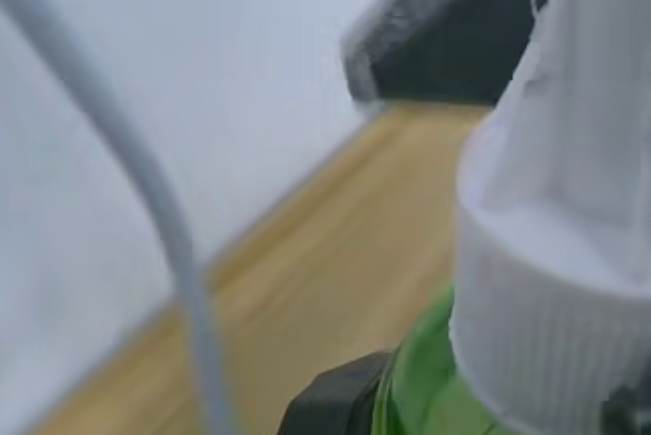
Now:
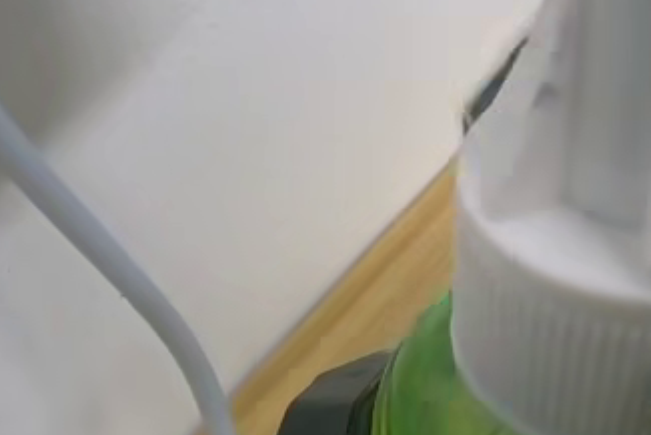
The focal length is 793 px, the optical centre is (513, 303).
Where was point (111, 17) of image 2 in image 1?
out of view
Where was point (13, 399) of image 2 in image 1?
out of view
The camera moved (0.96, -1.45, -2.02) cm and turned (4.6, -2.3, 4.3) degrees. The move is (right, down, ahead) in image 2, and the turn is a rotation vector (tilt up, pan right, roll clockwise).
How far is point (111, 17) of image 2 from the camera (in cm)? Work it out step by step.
Same point in image 1: out of view, so can't triangulate
Depth by eye ≈ 18.2 cm
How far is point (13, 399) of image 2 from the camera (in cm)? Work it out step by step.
Same point in image 1: out of view, so can't triangulate
Depth by eye ≈ 18.8 cm
